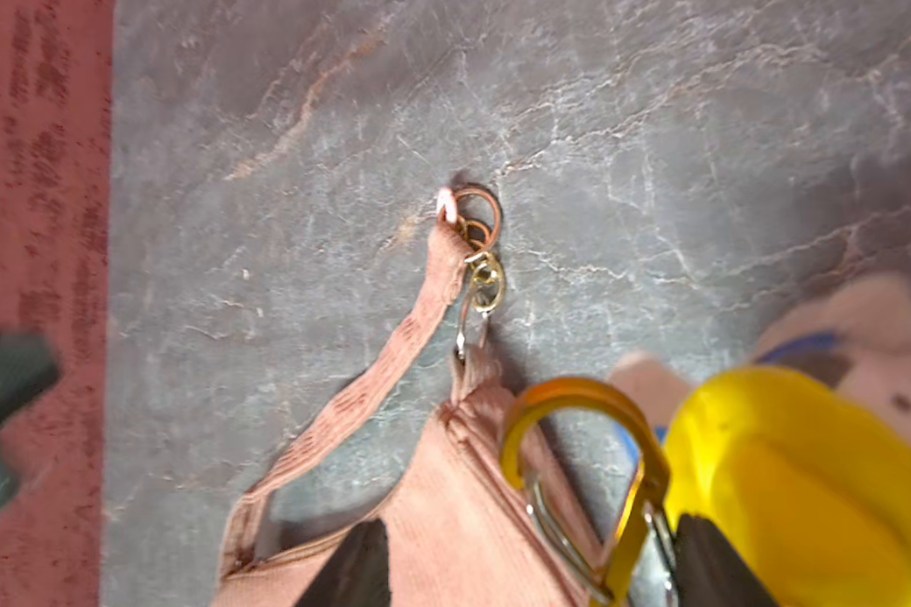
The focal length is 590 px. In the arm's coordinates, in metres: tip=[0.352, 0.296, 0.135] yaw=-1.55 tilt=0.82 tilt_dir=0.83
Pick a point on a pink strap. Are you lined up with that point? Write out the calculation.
Pink strap: at (361, 396)
Where the gripper would land if lowered vertically: (642, 483)
Offset right in the picture ≈ -0.195 m
Offset up in the picture ≈ -0.020 m, ignoring height (the point only appears above the landing spot because of the viewpoint)
Picture right, in the arm's axes = (cos(yaw), sin(yaw)) = (cos(-1.55), sin(-1.55)) = (0.021, -1.000)
Picture up, in the arm's axes = (-sin(yaw), cos(yaw)) = (1.000, 0.021)
Move = offset right * picture right + offset up * picture up = -0.195 * (0.021, -1.000) + (-0.020) * (1.000, 0.021) = (-0.024, 0.195) m
New position = tip + move = (0.352, 0.296) + (-0.024, 0.195) = (0.328, 0.491) m
Distance to move = sqrt((-0.024)^2 + 0.195^2) = 0.196 m
Lined up (within 0.02 m)? 0.196 >= 0.02, so no
